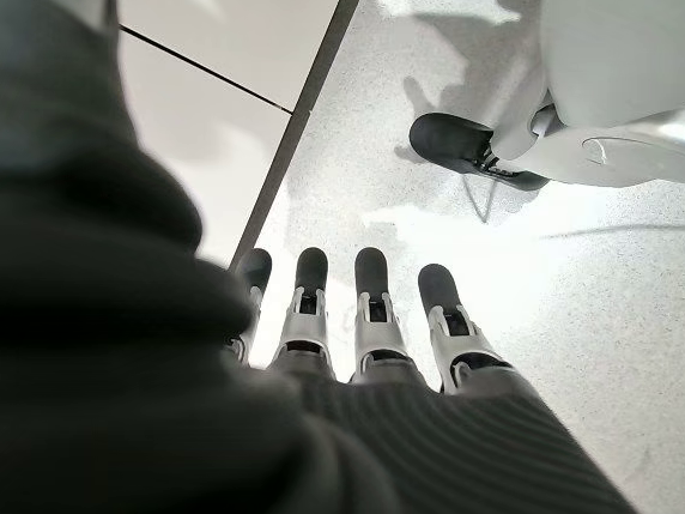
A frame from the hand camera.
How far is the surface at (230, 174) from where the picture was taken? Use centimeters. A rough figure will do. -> 41cm
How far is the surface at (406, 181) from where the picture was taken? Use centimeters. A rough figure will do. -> 51cm
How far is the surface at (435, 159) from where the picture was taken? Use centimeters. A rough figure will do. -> 47cm
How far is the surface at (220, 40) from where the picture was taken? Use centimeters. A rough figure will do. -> 31cm
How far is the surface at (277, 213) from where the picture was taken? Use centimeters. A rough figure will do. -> 56cm
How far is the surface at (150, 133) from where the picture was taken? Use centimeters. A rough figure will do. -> 29cm
